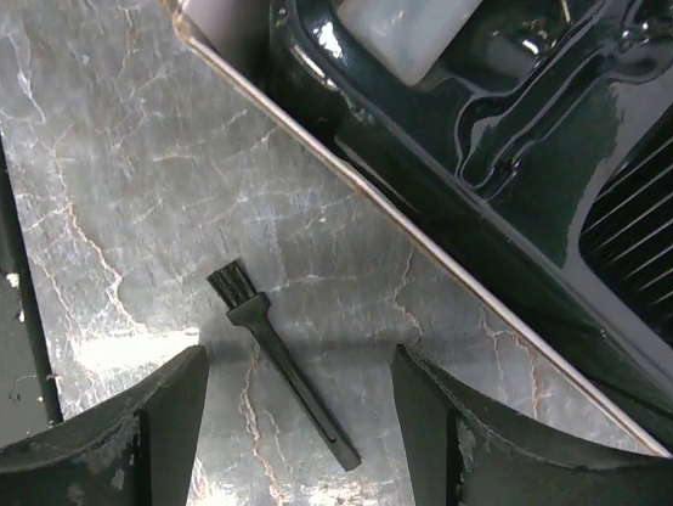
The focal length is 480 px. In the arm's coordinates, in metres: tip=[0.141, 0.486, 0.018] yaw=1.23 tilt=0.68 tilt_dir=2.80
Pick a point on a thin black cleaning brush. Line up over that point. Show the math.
Thin black cleaning brush: at (248, 304)
Spot straight below the gripper: (300, 355)
Error right in the picture ≈ -0.016 m
Error up in the picture ≈ 0.017 m
Picture right, in the arm's axes = (cos(yaw), sin(yaw)) = (cos(1.23), sin(1.23)) = (0.334, 0.942)
Picture up, in the arm's axes = (-sin(yaw), cos(yaw)) = (-0.942, 0.334)
Move = error right × picture right + error up × picture up = -0.016 × (0.334, 0.942) + 0.017 × (-0.942, 0.334) = (-0.021, -0.009) m
Goal = tip + move = (0.141, 0.486) + (-0.021, -0.009) = (0.120, 0.477) m
Length of the move = √((-0.021)² + (-0.009)²) = 0.023 m
Lined up before moving (within 0.02 m)? 0.023 ≥ 0.02, so no
